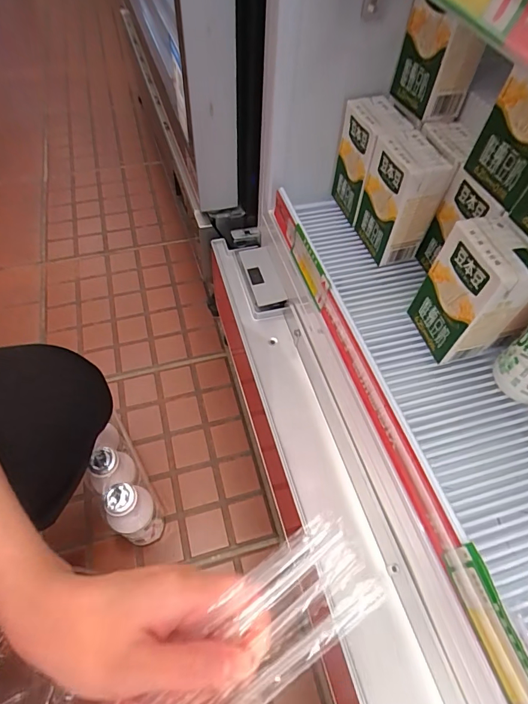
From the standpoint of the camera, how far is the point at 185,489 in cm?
58.7

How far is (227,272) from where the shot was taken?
551mm

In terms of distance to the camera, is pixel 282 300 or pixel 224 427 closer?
pixel 282 300

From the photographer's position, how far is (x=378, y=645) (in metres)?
0.365

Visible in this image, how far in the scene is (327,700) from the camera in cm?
44.8

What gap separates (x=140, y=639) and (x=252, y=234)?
47.7cm

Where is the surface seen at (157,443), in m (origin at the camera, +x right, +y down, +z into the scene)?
(-0.159, 0.137, 0.620)

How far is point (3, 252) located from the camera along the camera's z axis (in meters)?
0.828

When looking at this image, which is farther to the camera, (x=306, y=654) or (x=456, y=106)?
(x=456, y=106)

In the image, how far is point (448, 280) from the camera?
0.337m

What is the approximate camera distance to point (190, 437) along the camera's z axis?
627 mm

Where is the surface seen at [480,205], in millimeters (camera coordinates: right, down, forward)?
(180, -122, 345)

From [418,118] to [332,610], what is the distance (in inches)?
16.21

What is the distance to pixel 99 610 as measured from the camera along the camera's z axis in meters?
0.190

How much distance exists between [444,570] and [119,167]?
1.035m

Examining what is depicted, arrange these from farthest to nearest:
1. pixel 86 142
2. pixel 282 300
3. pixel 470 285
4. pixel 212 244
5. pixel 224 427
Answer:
pixel 86 142 > pixel 224 427 > pixel 212 244 > pixel 282 300 > pixel 470 285

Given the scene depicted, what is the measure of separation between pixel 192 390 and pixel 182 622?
1.591 ft

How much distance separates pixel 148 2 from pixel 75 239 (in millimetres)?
460

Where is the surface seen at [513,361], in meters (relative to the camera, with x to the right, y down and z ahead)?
(0.201, 0.007, 0.334)

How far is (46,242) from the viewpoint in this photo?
33.44 inches

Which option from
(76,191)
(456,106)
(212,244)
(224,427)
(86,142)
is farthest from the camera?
(86,142)

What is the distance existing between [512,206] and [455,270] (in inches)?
2.44

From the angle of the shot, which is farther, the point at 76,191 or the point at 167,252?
the point at 76,191
